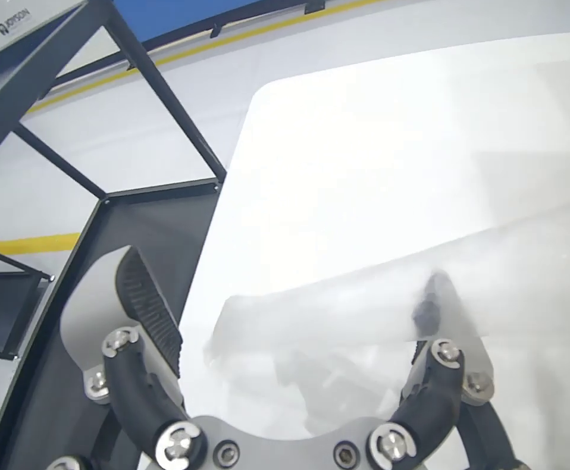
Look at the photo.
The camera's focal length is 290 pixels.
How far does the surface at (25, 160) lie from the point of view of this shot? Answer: Approximately 189.5 centimetres.
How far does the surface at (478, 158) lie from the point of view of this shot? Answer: It's roughly 23.1 centimetres from the lens.
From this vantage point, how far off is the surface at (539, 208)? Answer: It's roughly 19.4 centimetres from the lens.
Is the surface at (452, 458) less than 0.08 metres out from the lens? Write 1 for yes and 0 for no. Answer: 0
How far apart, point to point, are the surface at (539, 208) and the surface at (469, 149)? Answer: About 7.4 centimetres.
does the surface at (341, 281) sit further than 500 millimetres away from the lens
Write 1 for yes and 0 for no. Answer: 0
